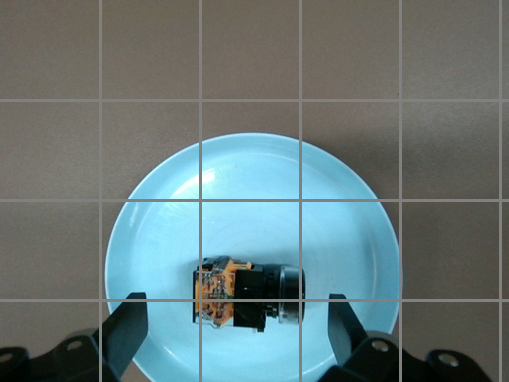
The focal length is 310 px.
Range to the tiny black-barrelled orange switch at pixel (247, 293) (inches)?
7.1 inches.
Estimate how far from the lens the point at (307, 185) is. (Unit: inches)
7.7 inches.
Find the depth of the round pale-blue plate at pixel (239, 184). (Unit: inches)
7.8 inches.
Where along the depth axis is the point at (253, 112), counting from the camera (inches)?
8.0 inches.
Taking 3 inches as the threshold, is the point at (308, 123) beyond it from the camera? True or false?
True.
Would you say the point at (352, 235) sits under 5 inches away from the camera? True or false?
False.
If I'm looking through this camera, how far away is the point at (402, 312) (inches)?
8.4 inches.
